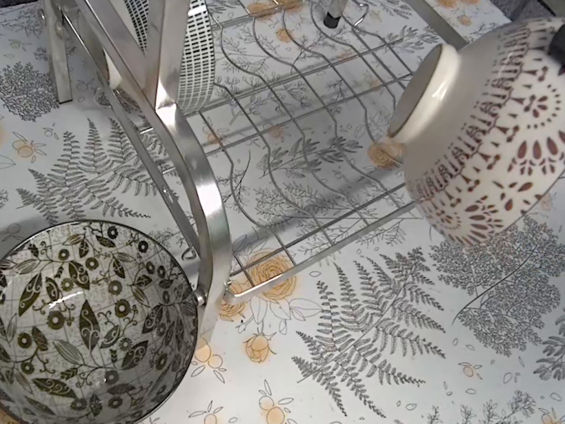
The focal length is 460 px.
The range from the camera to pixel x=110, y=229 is 26.8 cm.
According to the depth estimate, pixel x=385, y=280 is 38.8 cm from the camera.
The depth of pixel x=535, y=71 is 22.2 cm.
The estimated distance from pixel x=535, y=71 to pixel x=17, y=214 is 31.2 cm.
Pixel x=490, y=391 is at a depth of 36.3 cm.
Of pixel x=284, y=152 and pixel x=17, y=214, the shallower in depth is pixel x=17, y=214.
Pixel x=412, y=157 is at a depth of 24.9 cm.
